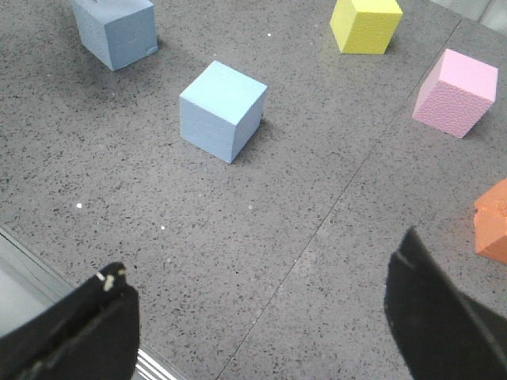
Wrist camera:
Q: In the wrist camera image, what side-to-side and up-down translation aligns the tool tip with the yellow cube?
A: Right by 5.1 inches, then up by 3.2 inches.
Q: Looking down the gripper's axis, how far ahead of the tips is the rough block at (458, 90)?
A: Around 12.6 inches.
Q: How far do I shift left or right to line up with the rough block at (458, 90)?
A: Right by 8.3 inches.
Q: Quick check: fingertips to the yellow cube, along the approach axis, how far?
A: Around 16.4 inches.
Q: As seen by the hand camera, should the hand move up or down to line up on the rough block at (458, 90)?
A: Up.
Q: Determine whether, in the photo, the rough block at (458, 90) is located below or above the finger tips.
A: Above.
